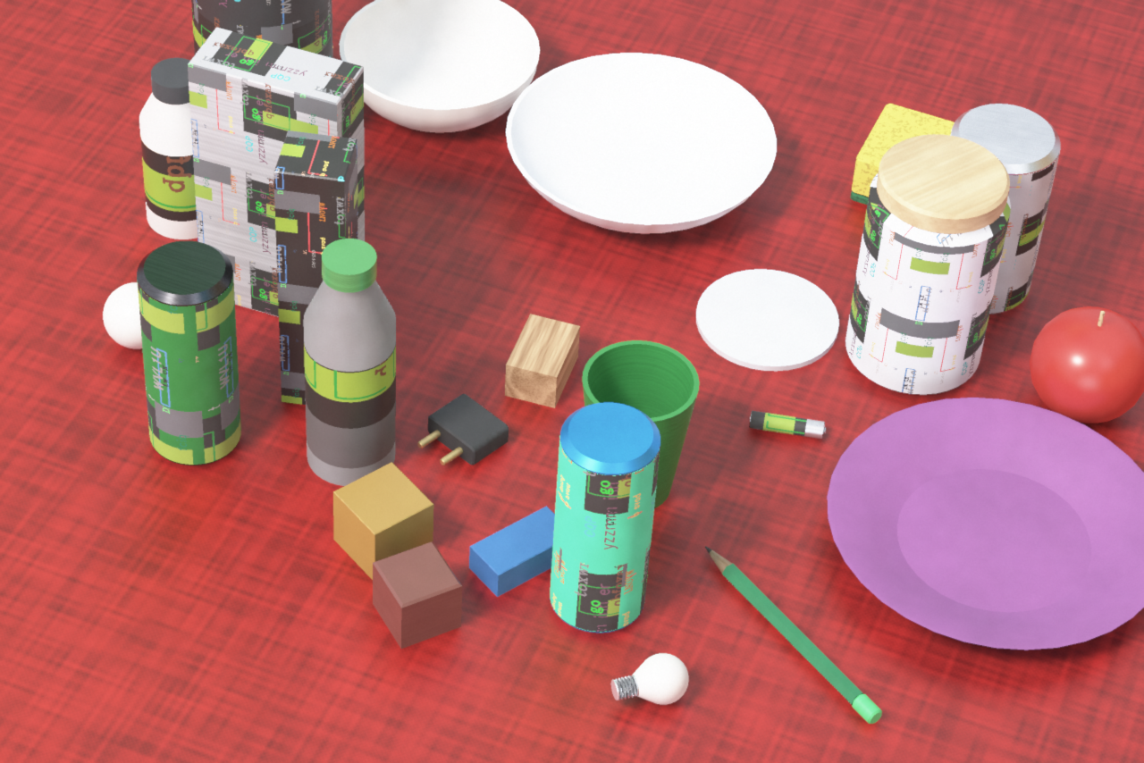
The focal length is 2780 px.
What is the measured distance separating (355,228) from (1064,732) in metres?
0.49

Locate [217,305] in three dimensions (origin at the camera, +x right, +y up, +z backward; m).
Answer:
(-0.195, 0.042, -1.529)

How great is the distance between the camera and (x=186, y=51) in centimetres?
189.1

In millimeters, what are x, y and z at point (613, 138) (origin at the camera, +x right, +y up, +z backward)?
(28, 161, -1838)

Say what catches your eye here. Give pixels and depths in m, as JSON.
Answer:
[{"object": "coaster", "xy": [767, 320], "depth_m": 1.718}, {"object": "pencil", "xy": [798, 639], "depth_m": 1.526}]

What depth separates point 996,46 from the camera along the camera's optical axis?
1939 mm

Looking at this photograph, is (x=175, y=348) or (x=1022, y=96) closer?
(x=175, y=348)

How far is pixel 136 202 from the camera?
1776mm

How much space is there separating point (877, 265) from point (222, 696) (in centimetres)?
45.7

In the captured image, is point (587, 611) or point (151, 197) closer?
point (587, 611)

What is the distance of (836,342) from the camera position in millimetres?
1713

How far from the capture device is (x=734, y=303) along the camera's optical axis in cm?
172.8

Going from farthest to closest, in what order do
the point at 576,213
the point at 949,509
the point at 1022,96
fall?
the point at 1022,96
the point at 576,213
the point at 949,509

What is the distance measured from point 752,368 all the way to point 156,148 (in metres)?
0.39

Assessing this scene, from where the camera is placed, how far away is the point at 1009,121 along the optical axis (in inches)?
66.21

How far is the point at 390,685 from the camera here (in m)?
1.50

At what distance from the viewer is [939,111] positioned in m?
1.88

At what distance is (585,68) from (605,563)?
0.47 meters
